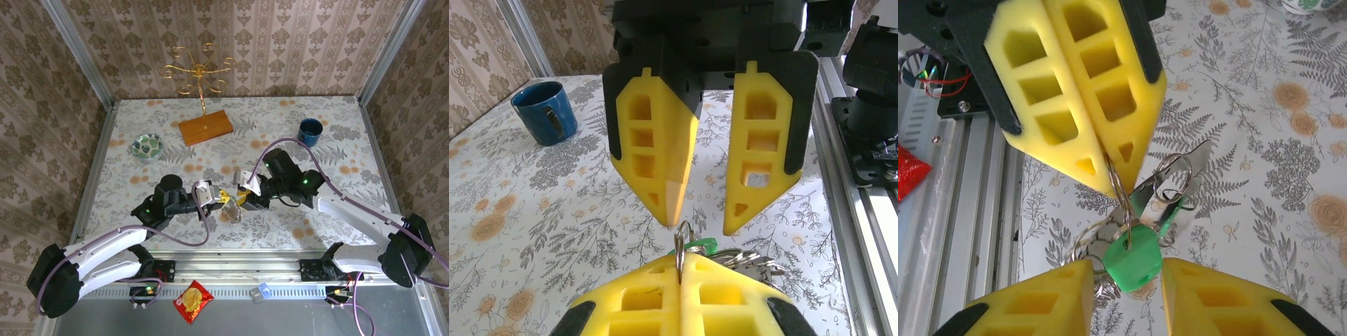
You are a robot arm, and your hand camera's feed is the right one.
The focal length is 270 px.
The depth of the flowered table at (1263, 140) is 0.30 meters.
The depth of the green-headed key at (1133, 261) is 0.10 meters.
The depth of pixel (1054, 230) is 0.27 meters.
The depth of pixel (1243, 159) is 0.29 meters.
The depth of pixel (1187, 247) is 0.26 meters.
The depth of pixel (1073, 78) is 0.08 meters.
